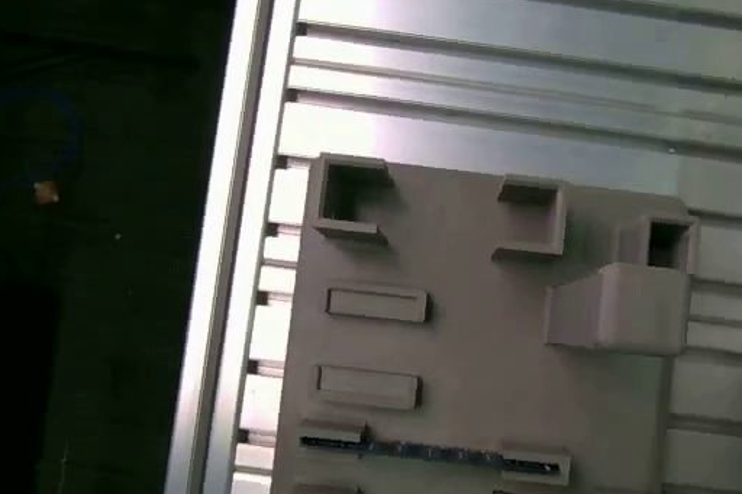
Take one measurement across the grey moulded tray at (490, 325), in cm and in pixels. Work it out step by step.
Actual size ≈ 21.3 cm
Edges: (290, 336), (665, 380)
Size in the image = √((665 − 290)² + (380 − 336)²) = 378 px
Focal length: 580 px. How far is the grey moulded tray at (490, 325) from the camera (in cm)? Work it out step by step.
Distance from the camera = focal length × actual size / size in the image = 580 × 21.3 / 378 = 32.7 cm
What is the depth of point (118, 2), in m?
1.16
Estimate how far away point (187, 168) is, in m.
1.14
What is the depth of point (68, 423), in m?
1.12
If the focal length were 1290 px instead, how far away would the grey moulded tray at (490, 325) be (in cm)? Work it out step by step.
Distance from the camera = focal length × actual size / size in the image = 1290 × 21.3 / 378 = 72.7 cm
